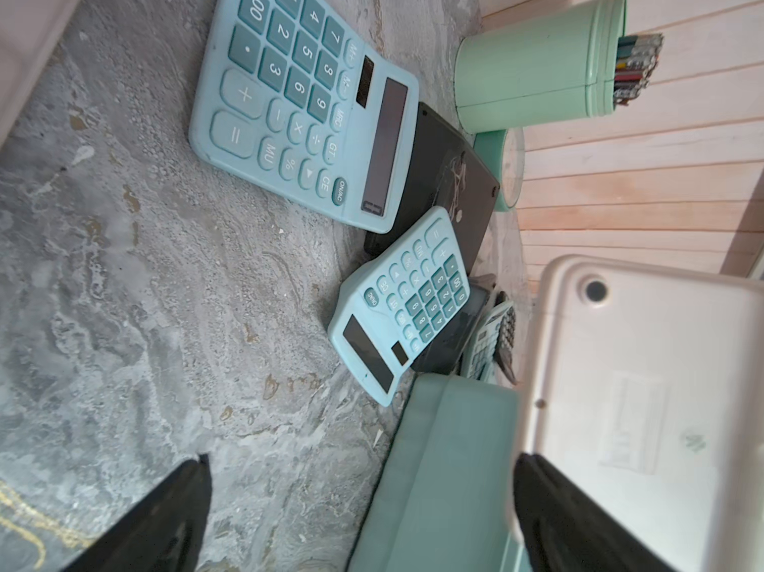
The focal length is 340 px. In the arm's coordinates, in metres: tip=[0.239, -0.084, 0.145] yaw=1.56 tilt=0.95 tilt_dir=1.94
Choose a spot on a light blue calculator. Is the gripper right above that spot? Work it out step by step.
Light blue calculator: at (305, 110)
Where the gripper would land: (157, 355)
Gap right in the picture: about 0.087 m
Gap up in the picture: about 0.125 m
Picture right, in the arm's axes = (cos(yaw), sin(yaw)) = (cos(1.56), sin(1.56)) = (0.011, 1.000)
Picture up, in the arm's axes = (-sin(yaw), cos(yaw)) = (-1.000, 0.011)
Move = gap right * picture right + gap up * picture up = 0.087 * (0.011, 1.000) + 0.125 * (-1.000, 0.011) = (-0.124, 0.088) m
New position = tip + move = (0.239, -0.084) + (-0.124, 0.088) = (0.115, 0.004) m
Length of the move = sqrt((-0.124)^2 + 0.088^2) = 0.152 m
Lined up (within 0.02 m)? 0.152 >= 0.02, so no
